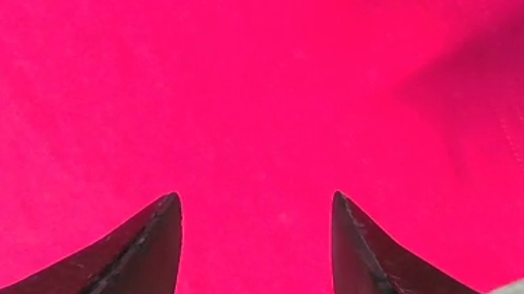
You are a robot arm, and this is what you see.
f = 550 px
Operator: The red fabric at pixel column 254, row 13: how far in front of the fingers, along the direction the hand points? A rough figure will do. Write numbers in words.
Robot: Nine centimetres.
